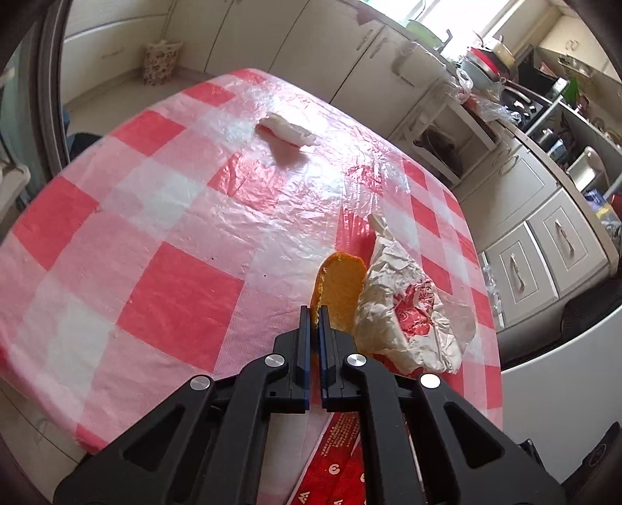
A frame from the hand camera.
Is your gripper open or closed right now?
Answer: My gripper is closed, or very nearly so, with its two fingertips together.
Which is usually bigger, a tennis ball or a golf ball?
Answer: A tennis ball is usually bigger than a golf ball.
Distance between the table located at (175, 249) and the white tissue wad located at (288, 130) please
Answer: 17.1 cm.
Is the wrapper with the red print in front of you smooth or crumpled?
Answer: It is crumpled.
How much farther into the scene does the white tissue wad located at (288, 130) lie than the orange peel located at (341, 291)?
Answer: 9.8 cm.
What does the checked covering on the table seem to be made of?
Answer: It seems to be made of shiny plastic or vinyl.
